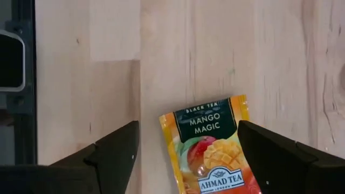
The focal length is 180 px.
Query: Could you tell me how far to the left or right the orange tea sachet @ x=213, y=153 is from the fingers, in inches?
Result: 0.7in to the right.
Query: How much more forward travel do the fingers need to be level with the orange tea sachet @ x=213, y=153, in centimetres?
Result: 1.3cm.
